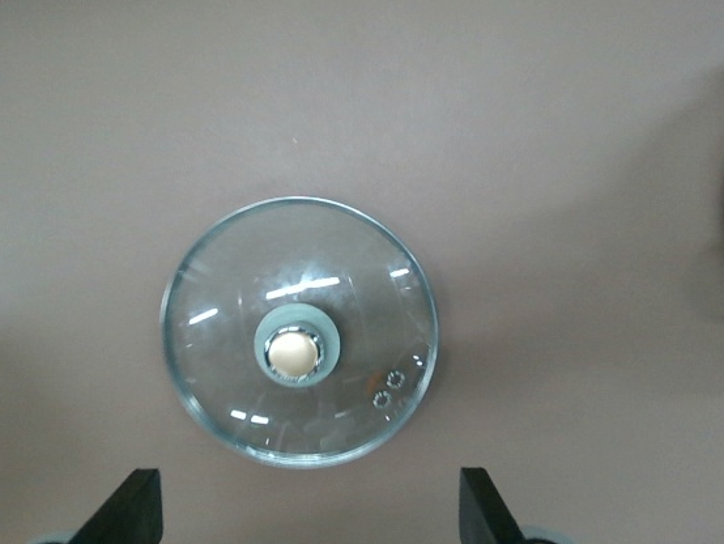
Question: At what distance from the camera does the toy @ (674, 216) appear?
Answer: No toy visible

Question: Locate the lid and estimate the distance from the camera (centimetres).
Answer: (224, 348), 44.3 centimeters

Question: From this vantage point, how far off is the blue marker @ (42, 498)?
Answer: No blue marker in this image

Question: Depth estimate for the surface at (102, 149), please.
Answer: ~42.2 centimeters

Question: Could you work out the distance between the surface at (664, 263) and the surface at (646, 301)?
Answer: ~3.5 centimeters

